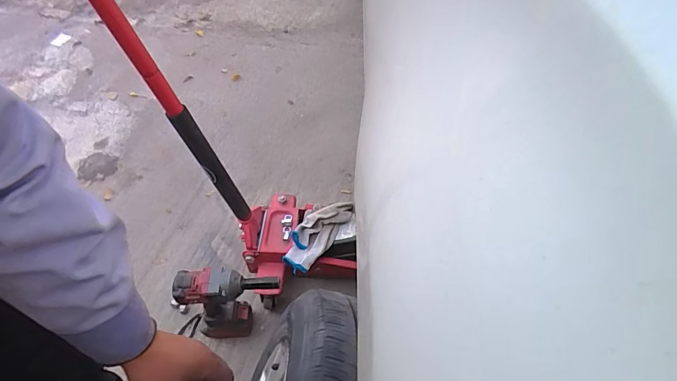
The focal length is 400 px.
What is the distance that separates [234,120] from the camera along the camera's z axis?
1.604m

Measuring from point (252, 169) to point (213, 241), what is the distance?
30.0cm

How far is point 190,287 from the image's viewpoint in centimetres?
86.2

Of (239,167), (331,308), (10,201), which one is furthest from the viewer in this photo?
(239,167)

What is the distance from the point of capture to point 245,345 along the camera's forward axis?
1054 millimetres

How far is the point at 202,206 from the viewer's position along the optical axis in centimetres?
135.7

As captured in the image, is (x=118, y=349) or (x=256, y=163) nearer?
(x=118, y=349)

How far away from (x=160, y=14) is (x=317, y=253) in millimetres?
1835

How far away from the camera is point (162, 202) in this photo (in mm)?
1376

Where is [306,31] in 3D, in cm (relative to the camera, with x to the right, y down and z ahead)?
(-16.4, -81.2, 205.8)

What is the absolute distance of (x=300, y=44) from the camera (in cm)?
195.6

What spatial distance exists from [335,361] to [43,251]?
30.7cm

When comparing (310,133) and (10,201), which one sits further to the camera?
(310,133)

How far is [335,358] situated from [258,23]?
2048 mm

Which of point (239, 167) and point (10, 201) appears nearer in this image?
point (10, 201)

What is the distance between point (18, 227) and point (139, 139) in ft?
4.462

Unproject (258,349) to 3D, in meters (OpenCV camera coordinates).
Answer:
(-0.208, 0.416, 1.050)

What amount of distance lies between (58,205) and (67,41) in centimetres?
213.6

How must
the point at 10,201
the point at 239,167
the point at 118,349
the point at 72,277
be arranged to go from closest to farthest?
the point at 10,201, the point at 72,277, the point at 118,349, the point at 239,167

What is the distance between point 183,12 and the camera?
7.168ft

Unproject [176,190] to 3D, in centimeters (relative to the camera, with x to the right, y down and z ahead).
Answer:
(-56.7, 0.1, 140.4)

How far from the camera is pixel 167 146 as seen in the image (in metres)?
1.511

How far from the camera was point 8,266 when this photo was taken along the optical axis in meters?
0.322
